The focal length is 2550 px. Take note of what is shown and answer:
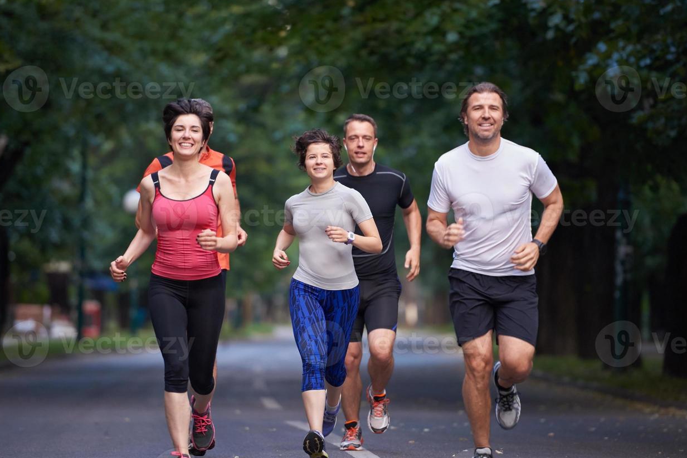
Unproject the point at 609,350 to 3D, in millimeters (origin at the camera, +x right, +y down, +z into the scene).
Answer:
(4617, 2105, 44185)

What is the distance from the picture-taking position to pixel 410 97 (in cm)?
4462

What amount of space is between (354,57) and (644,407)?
28.2ft

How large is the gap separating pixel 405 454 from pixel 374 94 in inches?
1050

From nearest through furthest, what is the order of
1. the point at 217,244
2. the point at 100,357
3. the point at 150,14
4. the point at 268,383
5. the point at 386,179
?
the point at 217,244, the point at 386,179, the point at 268,383, the point at 150,14, the point at 100,357

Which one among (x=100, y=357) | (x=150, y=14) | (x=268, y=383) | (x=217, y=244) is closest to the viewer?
(x=217, y=244)

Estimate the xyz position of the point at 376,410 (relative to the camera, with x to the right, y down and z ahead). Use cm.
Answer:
(22, 124, 1740)

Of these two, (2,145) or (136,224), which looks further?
(2,145)

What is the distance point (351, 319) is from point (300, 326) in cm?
68

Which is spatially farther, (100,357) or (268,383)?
(100,357)

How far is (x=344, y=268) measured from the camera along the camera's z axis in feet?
52.3

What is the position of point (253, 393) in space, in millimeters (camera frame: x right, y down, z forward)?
(-1200, 2196, 34067)

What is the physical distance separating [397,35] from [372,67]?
108 inches

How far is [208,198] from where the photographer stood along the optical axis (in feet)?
47.6

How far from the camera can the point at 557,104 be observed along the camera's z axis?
39327 mm

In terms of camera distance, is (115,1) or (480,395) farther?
(115,1)

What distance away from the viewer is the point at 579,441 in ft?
67.6

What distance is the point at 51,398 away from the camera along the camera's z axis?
31567 mm

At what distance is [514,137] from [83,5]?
8.34 m

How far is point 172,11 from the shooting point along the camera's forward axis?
44622 millimetres

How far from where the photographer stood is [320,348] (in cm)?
1571

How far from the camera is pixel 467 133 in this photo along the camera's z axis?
1506 cm

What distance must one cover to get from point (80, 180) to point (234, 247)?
190ft
